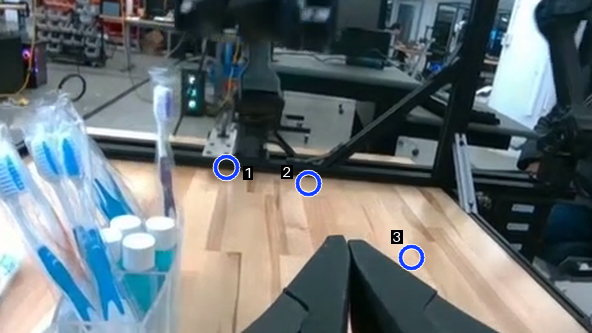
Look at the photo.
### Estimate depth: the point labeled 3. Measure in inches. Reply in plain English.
Looking through the camera, the point labeled 3 is about 18.6 inches away.

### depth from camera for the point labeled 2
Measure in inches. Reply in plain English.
Seen from the camera, the point labeled 2 lies at a depth of 24.0 inches.

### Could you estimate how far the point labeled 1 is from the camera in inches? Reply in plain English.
The point labeled 1 has a depth from the camera of 24.5 inches.

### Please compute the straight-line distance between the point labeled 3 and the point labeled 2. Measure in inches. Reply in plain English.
The point labeled 3 and the point labeled 2 are 7.6 inches apart.

